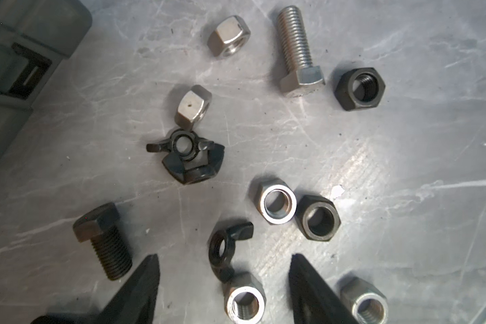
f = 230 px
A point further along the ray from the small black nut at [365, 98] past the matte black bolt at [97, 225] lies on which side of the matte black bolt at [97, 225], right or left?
Left.
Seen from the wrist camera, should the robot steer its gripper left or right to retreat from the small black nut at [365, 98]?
Left.
